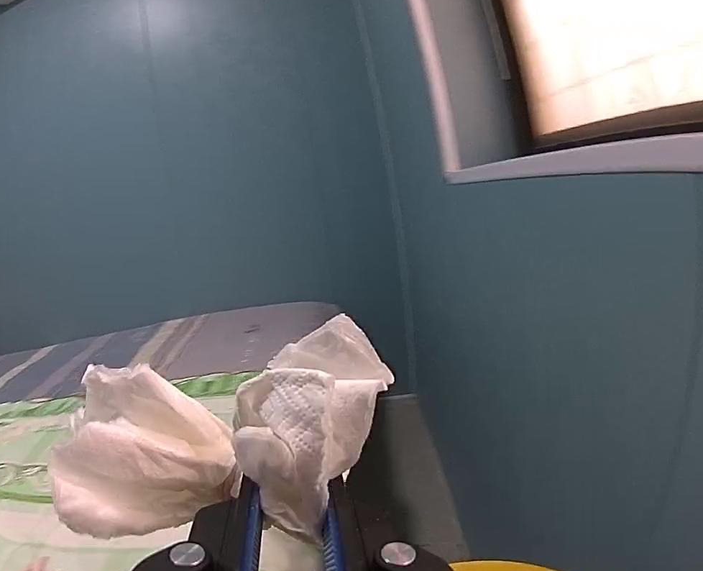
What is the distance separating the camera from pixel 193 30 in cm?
151.6

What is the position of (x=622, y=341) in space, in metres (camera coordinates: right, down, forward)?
(0.237, 0.038, 0.330)

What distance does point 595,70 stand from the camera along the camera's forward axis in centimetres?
54.0

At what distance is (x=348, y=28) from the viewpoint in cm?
153.9

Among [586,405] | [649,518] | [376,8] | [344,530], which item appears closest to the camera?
[344,530]

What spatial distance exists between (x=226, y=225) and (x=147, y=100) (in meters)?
0.642

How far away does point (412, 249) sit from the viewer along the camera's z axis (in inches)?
58.12

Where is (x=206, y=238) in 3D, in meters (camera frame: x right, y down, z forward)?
(-0.565, -0.197, 1.682)

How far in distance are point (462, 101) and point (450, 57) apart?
9.9 centimetres

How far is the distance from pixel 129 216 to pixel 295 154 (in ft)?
2.376

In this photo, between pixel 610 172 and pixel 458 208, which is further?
pixel 458 208

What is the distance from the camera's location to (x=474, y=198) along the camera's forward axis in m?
0.725

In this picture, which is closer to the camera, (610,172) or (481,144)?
(610,172)

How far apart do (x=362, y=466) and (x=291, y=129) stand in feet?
4.085

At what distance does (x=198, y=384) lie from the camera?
0.924 meters

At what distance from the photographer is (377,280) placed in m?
1.728

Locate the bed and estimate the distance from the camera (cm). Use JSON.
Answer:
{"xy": [6, 485], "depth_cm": 53.0}

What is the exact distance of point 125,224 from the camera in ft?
5.433
